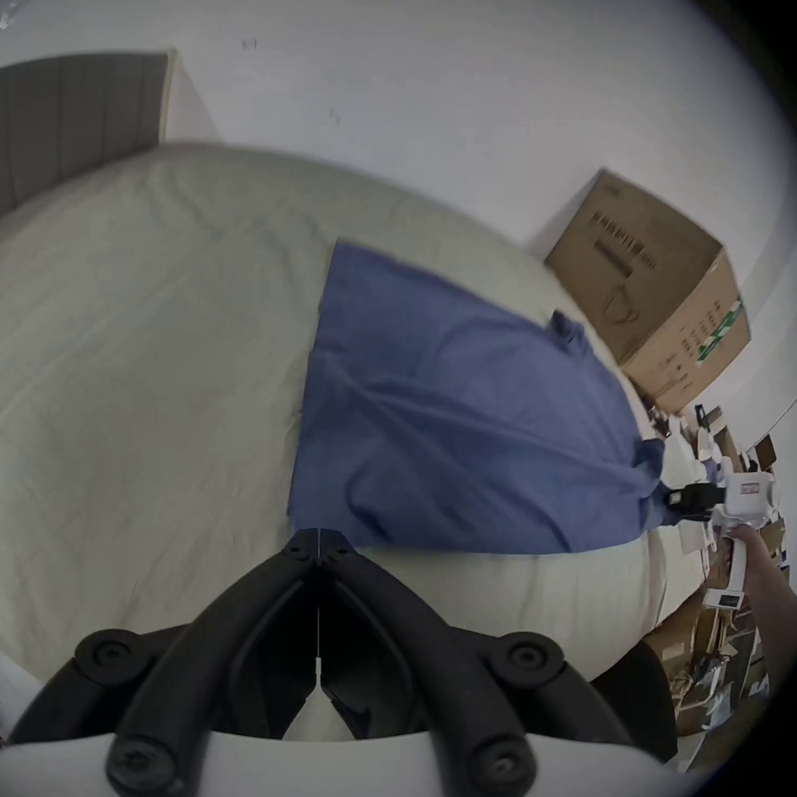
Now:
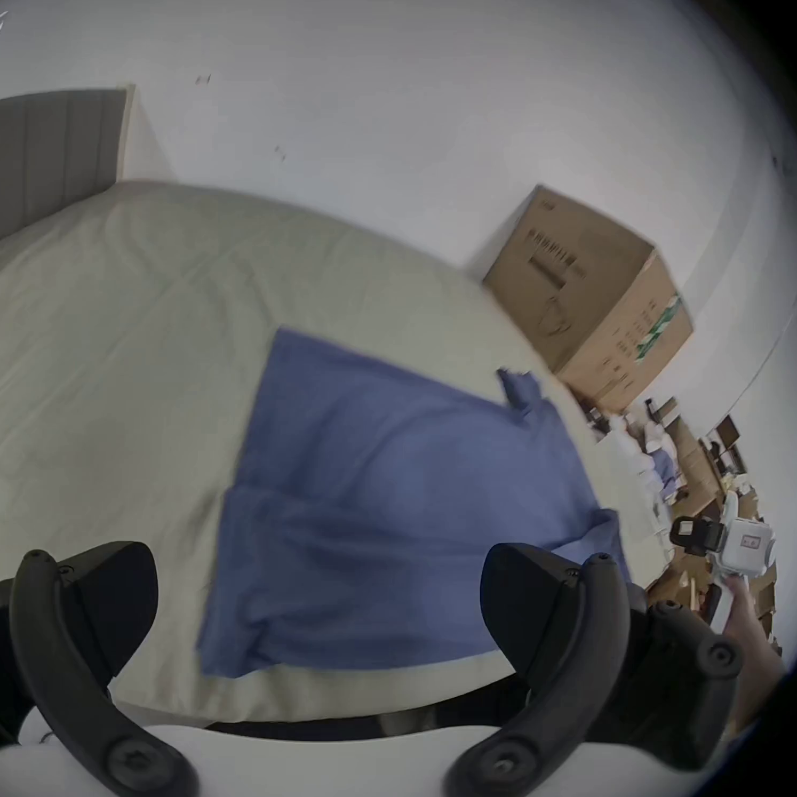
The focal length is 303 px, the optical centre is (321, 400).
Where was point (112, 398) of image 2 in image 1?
[148, 352]
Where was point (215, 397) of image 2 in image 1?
[281, 355]
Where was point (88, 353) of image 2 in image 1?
[121, 300]
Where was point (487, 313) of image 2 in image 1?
[553, 294]
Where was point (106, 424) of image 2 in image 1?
[138, 384]
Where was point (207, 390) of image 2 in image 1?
[271, 347]
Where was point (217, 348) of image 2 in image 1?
[282, 298]
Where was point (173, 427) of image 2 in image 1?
[227, 390]
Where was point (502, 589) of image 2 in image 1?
on the gripper
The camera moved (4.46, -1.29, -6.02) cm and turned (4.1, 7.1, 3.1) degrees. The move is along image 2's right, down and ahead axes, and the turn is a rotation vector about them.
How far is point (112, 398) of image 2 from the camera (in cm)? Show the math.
In image 1: (148, 352)
Lens distortion: too large to triangulate
Depth by eye: about 25.1 cm
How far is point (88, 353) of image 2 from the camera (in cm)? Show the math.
In image 1: (121, 300)
Lens distortion: too large to triangulate
Depth by eye: about 27.1 cm
